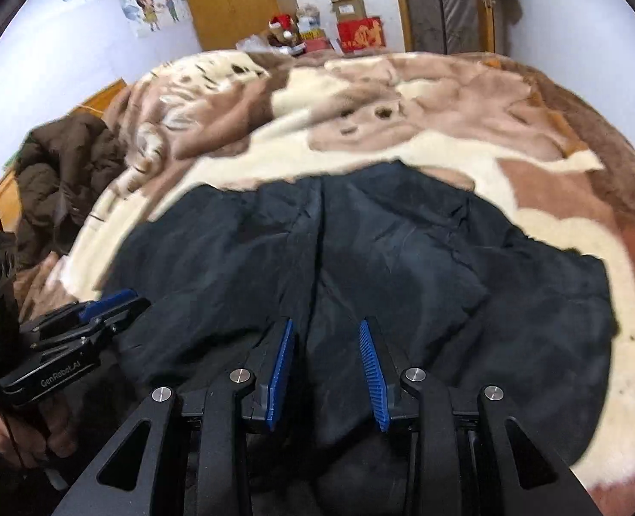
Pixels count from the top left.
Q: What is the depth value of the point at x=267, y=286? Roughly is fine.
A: 15 cm
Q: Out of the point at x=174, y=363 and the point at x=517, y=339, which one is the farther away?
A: the point at x=174, y=363
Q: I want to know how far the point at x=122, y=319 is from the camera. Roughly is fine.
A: 14 cm
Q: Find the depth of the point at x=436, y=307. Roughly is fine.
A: 12 cm
